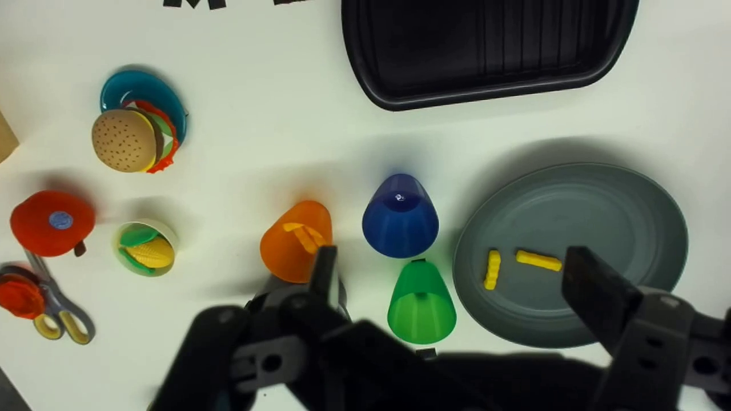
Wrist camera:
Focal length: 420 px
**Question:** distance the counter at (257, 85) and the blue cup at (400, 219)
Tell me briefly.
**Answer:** ~218 mm

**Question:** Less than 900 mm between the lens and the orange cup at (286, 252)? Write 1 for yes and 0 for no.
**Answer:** 1

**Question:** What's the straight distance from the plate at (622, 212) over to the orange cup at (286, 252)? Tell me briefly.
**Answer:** I'd say 388 mm.

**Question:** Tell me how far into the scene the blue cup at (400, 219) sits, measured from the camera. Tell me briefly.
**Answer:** I'd say 491 mm.

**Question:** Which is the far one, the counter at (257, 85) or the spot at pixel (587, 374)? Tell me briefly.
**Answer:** It's the counter at (257, 85).

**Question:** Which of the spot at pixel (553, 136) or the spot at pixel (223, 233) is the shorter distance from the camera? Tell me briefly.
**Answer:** I'd say the spot at pixel (553, 136).

